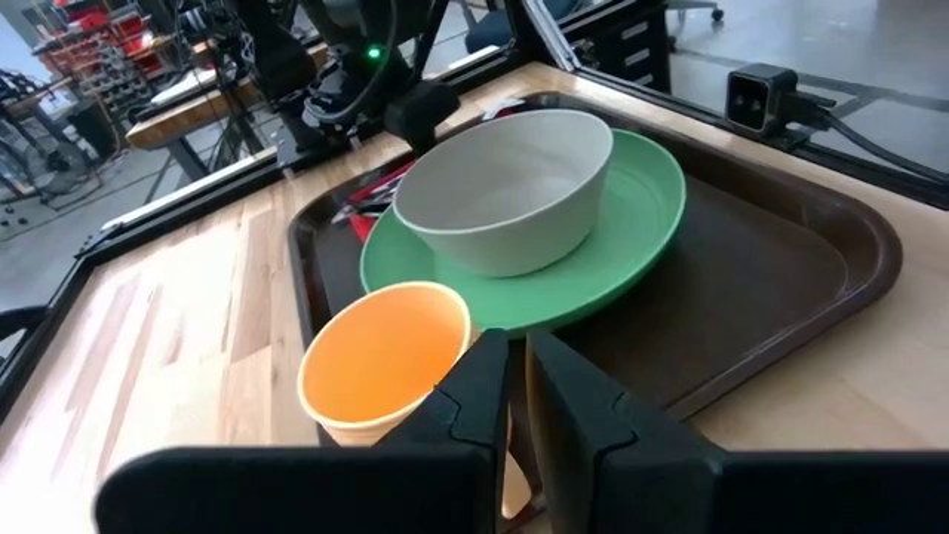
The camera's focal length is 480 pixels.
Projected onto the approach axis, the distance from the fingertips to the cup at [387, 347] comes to 0.139 meters.
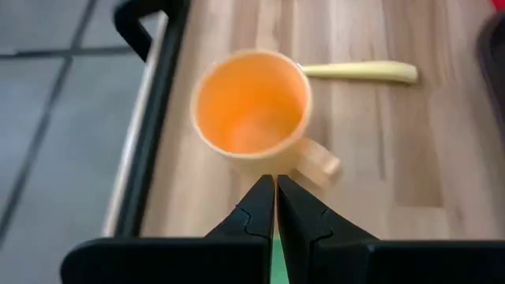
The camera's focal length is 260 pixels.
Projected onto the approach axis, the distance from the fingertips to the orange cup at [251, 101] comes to 0.143 meters.
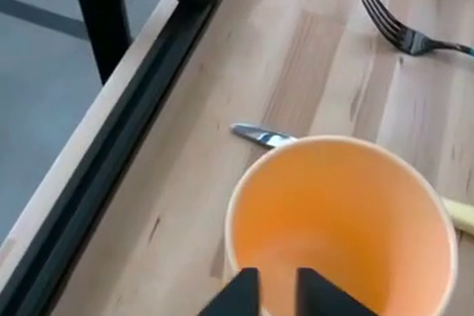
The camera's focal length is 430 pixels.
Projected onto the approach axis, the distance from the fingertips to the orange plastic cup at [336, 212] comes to 0.094 meters.
